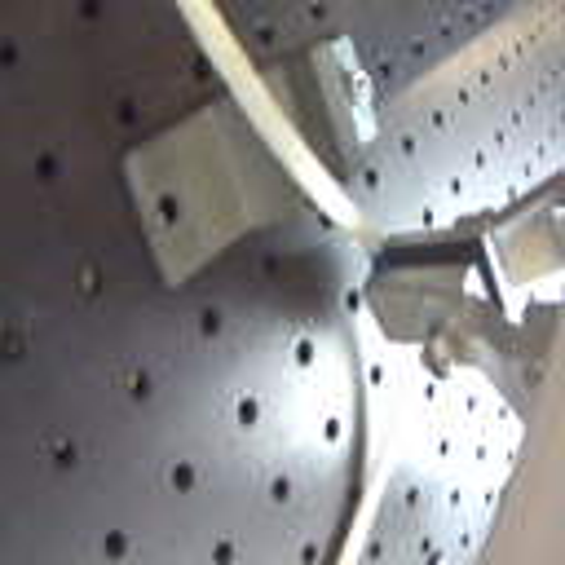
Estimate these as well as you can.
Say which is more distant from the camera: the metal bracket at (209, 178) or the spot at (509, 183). the spot at (509, 183)
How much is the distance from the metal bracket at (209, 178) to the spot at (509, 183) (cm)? about 17.3 centimeters
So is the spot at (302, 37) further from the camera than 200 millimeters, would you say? no
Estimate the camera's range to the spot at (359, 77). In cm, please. about 14.8 centimeters
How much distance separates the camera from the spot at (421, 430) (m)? about 0.183 meters
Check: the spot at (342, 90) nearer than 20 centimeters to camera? yes
